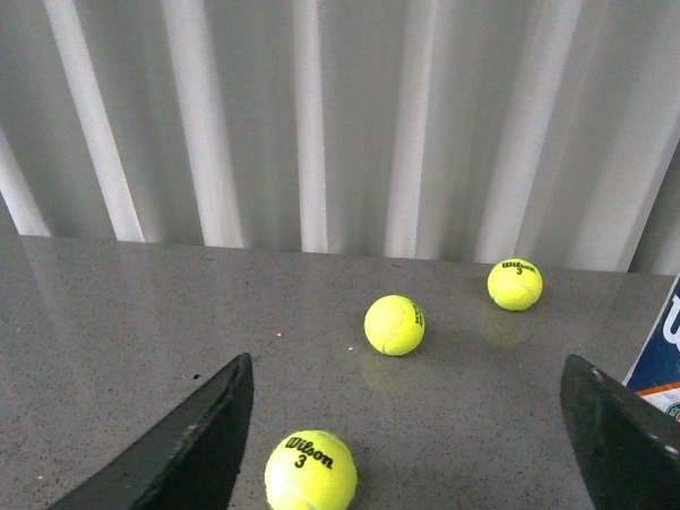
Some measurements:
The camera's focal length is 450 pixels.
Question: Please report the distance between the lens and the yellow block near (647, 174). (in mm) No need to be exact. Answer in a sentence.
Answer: I can't find the yellow block in this picture.

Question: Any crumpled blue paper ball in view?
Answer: no

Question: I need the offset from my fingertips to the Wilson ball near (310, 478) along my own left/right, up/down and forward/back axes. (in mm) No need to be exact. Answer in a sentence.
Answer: My fingers reach the Wilson ball near (310, 478) once I move 44 millimetres to the left, 209 millimetres down and 124 millimetres forward.

